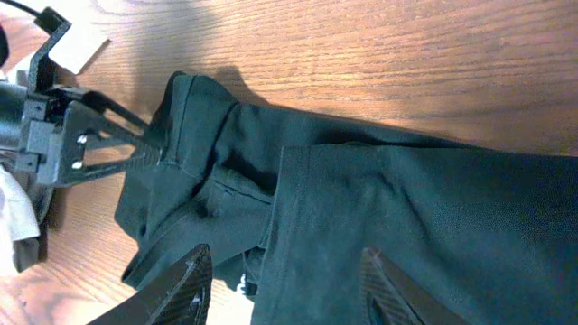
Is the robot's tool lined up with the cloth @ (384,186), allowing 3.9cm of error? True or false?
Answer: false
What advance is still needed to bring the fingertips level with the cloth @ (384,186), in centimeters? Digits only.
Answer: 11.7
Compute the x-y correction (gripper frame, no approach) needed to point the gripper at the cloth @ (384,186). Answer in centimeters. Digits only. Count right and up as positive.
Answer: [7.1, -3.5]
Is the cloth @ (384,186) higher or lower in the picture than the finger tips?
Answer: higher
